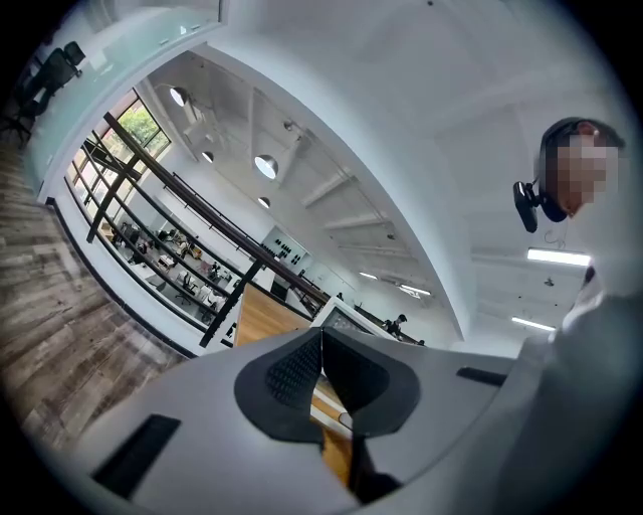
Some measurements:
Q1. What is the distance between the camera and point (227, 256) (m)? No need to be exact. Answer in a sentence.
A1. The camera is separated from point (227, 256) by 5.55 metres.

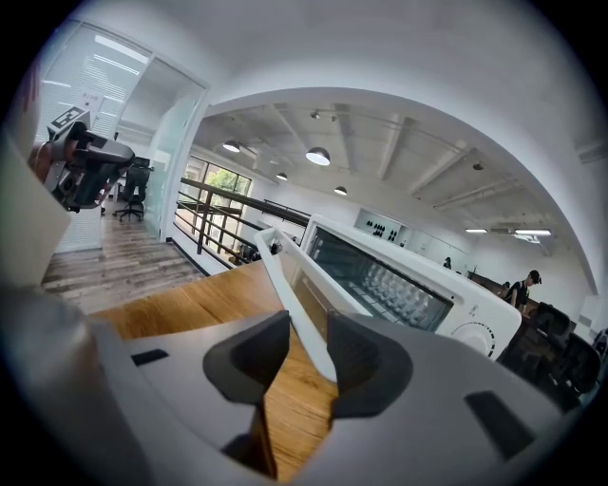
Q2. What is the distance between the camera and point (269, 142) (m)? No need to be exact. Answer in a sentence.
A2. The camera is separated from point (269, 142) by 4.82 metres.

